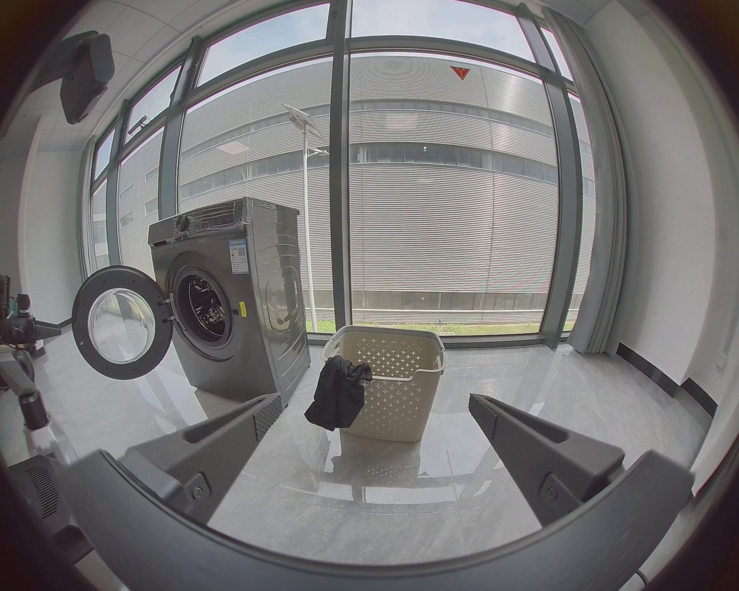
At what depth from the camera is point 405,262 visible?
117.1 cm

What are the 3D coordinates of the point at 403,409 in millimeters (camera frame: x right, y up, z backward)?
(106, -361, -572)

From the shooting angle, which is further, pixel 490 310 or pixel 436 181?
pixel 490 310

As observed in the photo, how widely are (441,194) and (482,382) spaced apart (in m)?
1.05

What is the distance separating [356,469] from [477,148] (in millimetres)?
1631

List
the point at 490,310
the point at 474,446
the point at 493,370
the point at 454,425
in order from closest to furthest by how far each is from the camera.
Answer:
the point at 474,446 → the point at 454,425 → the point at 493,370 → the point at 490,310

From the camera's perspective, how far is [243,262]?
0.56 meters

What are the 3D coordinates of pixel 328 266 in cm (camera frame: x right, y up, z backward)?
(-25.2, 17.5, -120.2)

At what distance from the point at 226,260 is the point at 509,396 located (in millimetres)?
1305

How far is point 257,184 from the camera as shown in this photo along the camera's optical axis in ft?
3.64

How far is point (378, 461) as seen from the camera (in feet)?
1.82

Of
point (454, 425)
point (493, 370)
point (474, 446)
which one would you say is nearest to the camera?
point (474, 446)

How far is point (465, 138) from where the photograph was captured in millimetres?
914

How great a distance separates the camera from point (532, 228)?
1.03 meters

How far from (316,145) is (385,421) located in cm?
143.7

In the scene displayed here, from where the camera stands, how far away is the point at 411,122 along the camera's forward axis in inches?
35.99

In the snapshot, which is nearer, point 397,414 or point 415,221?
point 397,414

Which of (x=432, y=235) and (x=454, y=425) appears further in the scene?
(x=432, y=235)

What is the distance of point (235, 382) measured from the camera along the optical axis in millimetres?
721

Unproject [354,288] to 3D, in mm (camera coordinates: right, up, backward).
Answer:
(-94, 37, -1244)

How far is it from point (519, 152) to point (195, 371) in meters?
2.18

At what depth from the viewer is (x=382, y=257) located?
1.17 m

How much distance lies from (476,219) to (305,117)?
48.07 inches
